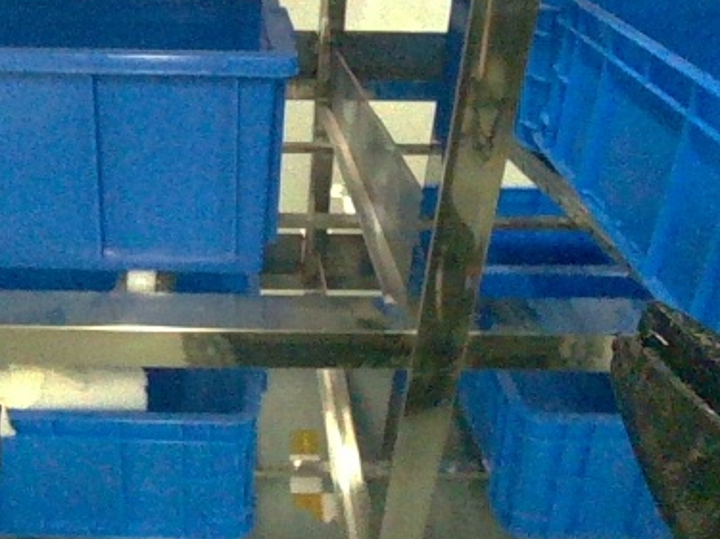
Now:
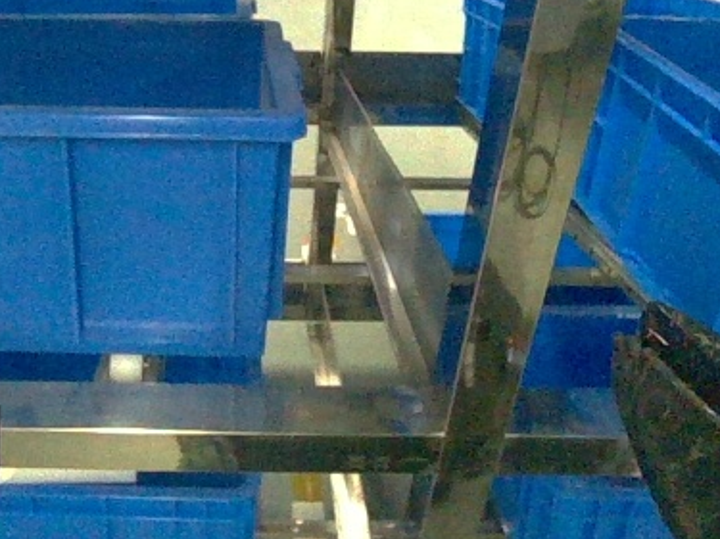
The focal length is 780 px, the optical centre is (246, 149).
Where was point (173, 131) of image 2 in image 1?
[184, 68]
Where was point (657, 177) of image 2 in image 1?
[608, 121]
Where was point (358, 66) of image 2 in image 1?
[351, 44]
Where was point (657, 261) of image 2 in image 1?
[608, 196]
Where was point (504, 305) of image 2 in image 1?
[463, 210]
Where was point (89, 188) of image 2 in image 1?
[111, 120]
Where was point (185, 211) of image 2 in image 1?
[193, 141]
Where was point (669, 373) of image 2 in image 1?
on the gripper
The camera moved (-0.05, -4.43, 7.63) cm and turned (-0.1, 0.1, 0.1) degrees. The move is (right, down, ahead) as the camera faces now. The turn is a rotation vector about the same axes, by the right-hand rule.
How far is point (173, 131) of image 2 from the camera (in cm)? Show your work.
In image 1: (184, 68)
Lens distortion: small
With the camera's turn undone = (184, 68) rotated by (0.1, -0.1, -0.1) degrees = (182, 67)
Parallax in y = 67 − 131 = -64 px
Pixels from centre = 67 − 149 = -82 px
Depth = (focal length × move down − pixels from centre × move ahead) ÷ parallax = (780 × (-4.43) − (-82) × 7.63) ÷ (-64) = (-3455.4 − (-625.66)) ÷ (-64) = -2829.74 ÷ (-64) = 44.2 cm
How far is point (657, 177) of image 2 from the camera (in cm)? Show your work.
In image 1: (608, 121)
Lens distortion: small
With the camera's turn undone = (608, 121) rotated by (0.1, -0.1, -0.1) degrees = (606, 119)
Parallax in y = 119 − 177 = -58 px
Pixels from centre = 119 − 149 = -30 px
Depth = (focal length × move down − pixels from centre × move ahead) ÷ parallax = (780 × (-4.43) − (-30) × 7.63) ÷ (-58) = (-3455.4 − (-228.9)) ÷ (-58) = -3226.5 ÷ (-58) = 55.6 cm
